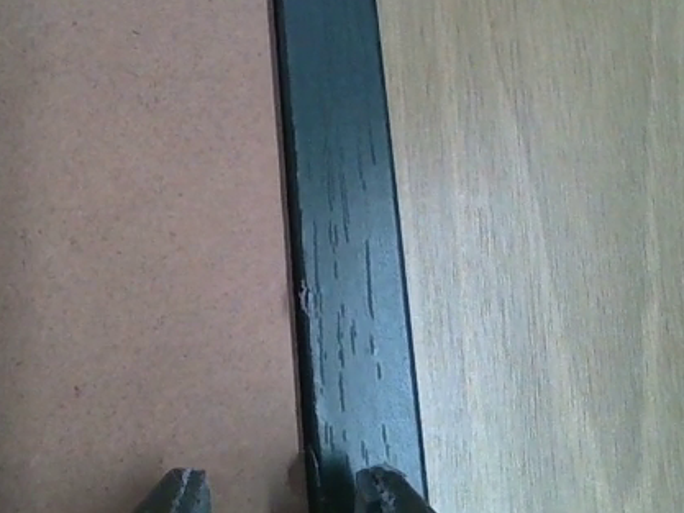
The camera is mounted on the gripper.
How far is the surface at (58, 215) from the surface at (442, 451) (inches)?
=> 3.4 in.
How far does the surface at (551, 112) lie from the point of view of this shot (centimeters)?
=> 15.3 cm.
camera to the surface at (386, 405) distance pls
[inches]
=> 4.8 in.
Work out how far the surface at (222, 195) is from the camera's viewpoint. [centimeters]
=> 12.3 cm.
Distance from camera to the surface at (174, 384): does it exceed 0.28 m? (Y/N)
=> N.
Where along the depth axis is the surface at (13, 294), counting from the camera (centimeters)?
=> 10.8 cm.
